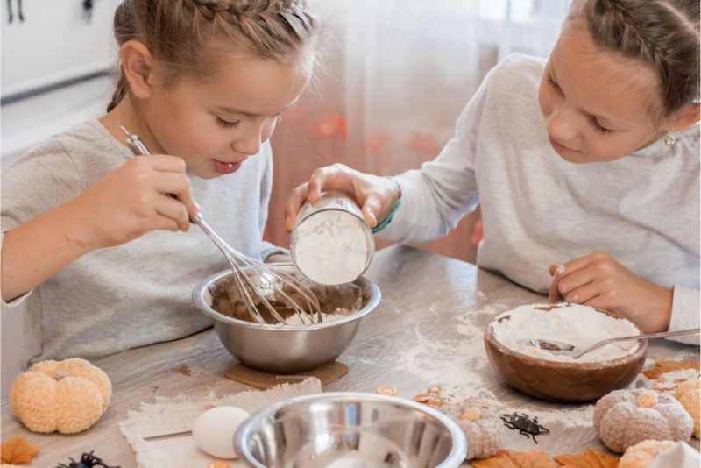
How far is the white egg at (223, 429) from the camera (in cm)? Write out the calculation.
Opposite edges: (196, 418), (247, 418)
Actual size ≈ 5.6 cm
Size in the image = 247 - 196 = 51 px
Focal length ≈ 750 px
Distance from the camera = focal length · actual size / size in the image = 750 · 5.6 / 51 = 82.4 cm
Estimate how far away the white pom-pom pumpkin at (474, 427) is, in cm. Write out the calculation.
Opposite edges: (460, 401), (490, 457)
Actual size ≈ 7.0 cm
Size in the image = √((490 - 460)² + (457 - 401)²) = 64 px
Distance from the camera = focal length · actual size / size in the image = 750 · 7.0 / 64 = 82.0 cm
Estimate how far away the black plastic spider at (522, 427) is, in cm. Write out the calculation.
Opposite edges: (500, 417), (549, 432)
Actual size ≈ 6.3 cm
Size in the image = √((549 - 500)² + (432 - 417)²) = 51 px
Distance from the camera = focal length · actual size / size in the image = 750 · 6.3 / 51 = 92.6 cm
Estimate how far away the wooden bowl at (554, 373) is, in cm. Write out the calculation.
Opposite edges: (483, 339), (641, 371)
Actual size ≈ 20.4 cm
Size in the image = √((641 - 483)² + (371 - 339)²) = 161 px
Distance from the camera = focal length · actual size / size in the image = 750 · 20.4 / 161 = 95.0 cm
